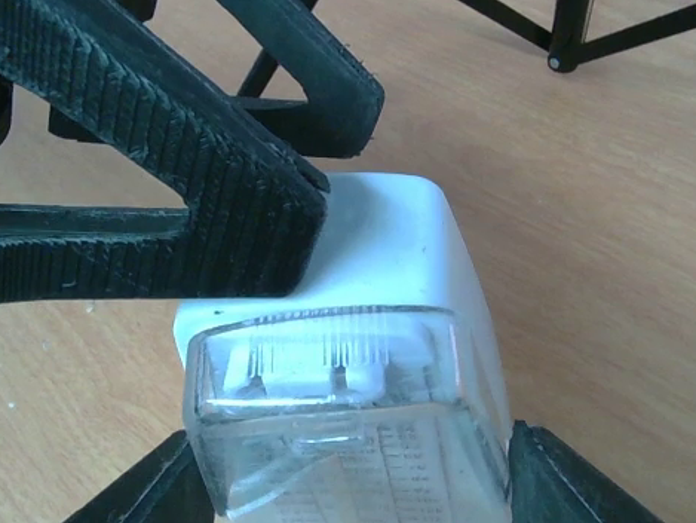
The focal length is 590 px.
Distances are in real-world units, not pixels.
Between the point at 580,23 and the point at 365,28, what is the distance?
0.167m

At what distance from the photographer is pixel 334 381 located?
79 millimetres

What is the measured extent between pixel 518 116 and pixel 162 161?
0.332 metres

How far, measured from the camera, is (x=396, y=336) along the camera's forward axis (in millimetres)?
77

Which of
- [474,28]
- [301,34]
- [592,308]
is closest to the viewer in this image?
[301,34]

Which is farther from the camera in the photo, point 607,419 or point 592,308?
point 592,308

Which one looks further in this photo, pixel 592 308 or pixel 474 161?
pixel 474 161

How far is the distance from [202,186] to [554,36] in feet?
1.093

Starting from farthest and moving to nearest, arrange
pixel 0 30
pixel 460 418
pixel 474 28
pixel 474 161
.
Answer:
1. pixel 474 28
2. pixel 474 161
3. pixel 460 418
4. pixel 0 30

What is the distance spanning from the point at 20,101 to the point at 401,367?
0.479 m

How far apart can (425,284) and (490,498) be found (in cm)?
3.5

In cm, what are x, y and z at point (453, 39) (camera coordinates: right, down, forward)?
(7.6, -15.9, 41.5)

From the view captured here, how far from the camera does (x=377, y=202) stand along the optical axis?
88 millimetres

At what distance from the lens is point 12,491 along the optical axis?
10.93 inches

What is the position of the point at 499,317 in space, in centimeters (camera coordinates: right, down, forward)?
(7.5, 2.7, 28.7)

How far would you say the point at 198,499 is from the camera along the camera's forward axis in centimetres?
8.8

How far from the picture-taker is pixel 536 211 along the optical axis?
319 millimetres

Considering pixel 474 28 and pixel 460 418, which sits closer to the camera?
pixel 460 418

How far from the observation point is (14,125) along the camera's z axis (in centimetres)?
43.9

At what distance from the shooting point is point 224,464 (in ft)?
0.285

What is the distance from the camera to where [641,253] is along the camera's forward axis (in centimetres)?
29.4

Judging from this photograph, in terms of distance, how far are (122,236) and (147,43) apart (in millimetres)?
23

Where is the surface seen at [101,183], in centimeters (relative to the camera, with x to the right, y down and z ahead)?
(-16.3, -5.2, 38.8)
